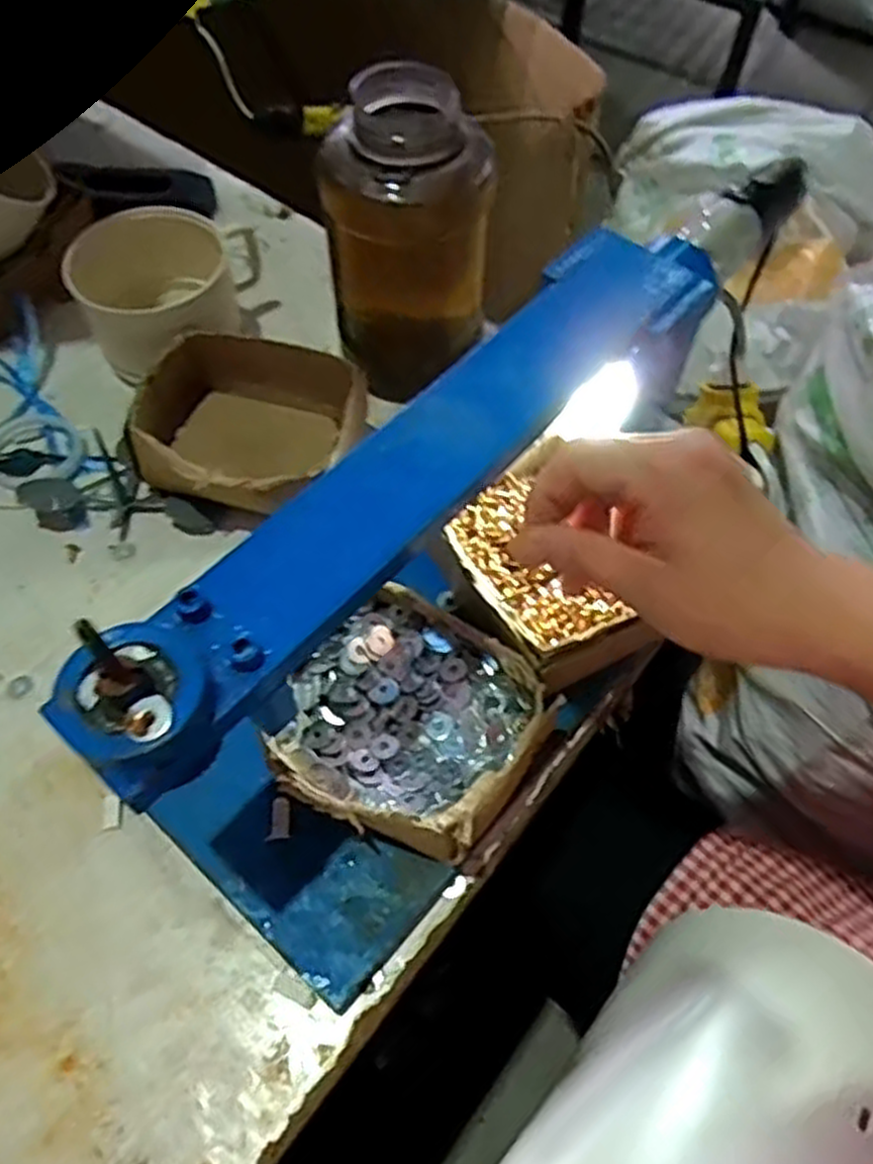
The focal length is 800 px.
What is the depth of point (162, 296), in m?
0.52
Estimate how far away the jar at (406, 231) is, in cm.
52.2
